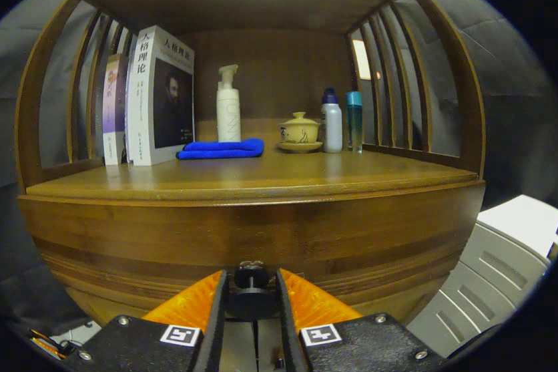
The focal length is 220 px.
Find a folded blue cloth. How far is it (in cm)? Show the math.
Pixel: (221, 148)
Edges: (178, 152), (264, 147)
Apparent span = √((264 - 178)² + (152 - 147)²) = 86 px
Actual span ≈ 14.1 cm
Distance from the camera = focal length · actual span / apparent span = 220 · 14.1 / 86 = 36.1 cm
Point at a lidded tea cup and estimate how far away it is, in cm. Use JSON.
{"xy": [300, 131], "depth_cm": 36.4}
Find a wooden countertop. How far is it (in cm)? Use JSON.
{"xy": [338, 179], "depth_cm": 16.8}
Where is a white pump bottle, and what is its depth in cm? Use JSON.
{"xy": [228, 109], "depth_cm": 37.1}
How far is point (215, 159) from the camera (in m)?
0.33
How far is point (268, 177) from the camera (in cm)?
18.2
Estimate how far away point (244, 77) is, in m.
0.46
